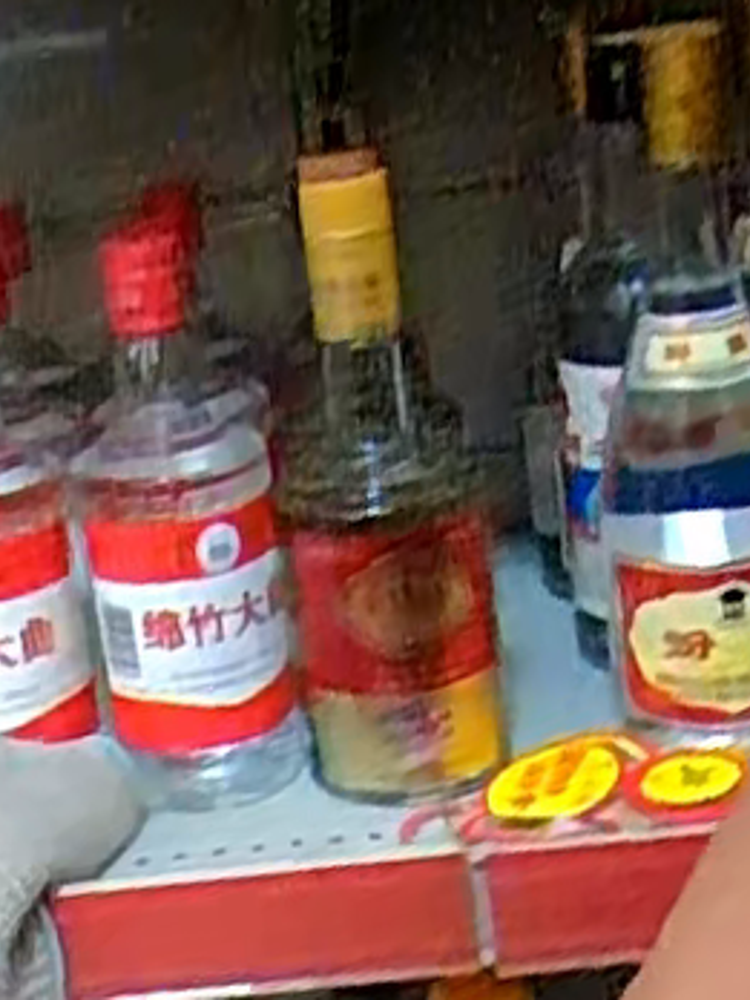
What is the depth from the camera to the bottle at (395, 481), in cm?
63.3
